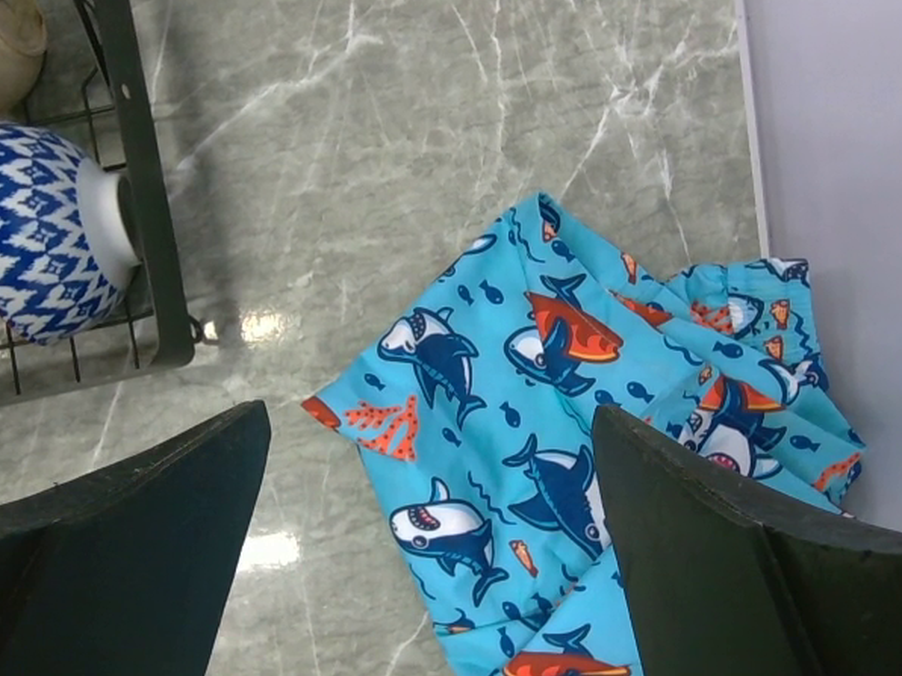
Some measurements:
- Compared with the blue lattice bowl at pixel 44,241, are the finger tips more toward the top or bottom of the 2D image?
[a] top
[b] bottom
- b
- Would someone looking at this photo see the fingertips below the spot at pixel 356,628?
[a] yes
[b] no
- b
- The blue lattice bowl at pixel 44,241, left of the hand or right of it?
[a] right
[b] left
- b
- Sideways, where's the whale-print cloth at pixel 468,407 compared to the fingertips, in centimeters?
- Right by 1.7 centimeters
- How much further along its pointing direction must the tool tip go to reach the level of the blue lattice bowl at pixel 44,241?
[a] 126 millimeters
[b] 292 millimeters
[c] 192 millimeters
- a
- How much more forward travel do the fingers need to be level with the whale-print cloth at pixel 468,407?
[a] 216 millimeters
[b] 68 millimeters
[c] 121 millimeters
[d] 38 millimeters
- c
